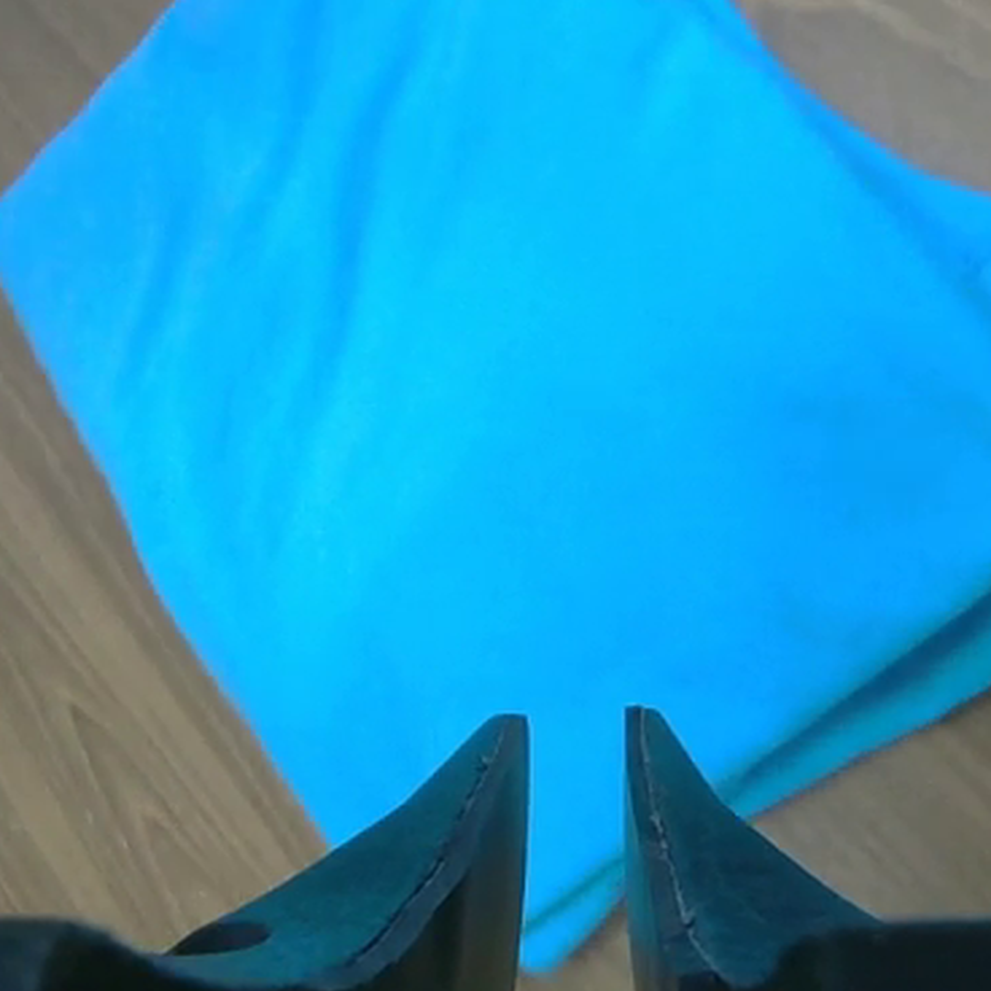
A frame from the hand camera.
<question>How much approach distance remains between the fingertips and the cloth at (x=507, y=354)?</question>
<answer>13 cm from the fingertips.</answer>
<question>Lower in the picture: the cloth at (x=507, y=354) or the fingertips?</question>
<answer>The fingertips are lower in the picture.</answer>
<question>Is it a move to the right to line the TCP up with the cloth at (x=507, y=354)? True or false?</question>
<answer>False</answer>
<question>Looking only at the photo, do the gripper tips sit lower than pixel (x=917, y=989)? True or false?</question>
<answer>False.</answer>
